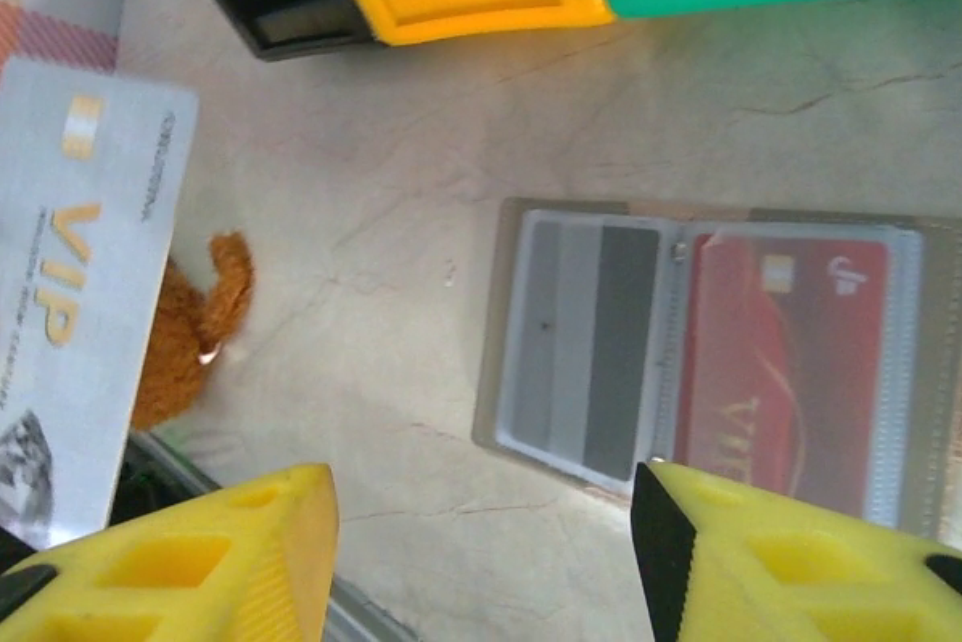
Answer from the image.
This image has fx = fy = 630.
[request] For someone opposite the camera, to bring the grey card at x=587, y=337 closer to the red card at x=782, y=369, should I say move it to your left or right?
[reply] Left.
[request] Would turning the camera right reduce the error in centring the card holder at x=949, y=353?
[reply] Yes.
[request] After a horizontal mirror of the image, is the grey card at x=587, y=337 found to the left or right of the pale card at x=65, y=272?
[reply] Left.
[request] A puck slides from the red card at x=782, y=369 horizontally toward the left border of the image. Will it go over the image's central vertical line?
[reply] Yes.
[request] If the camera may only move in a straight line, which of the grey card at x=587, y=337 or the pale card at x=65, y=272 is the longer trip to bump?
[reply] The grey card.
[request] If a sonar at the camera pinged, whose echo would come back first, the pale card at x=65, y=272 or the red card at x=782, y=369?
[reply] The pale card.
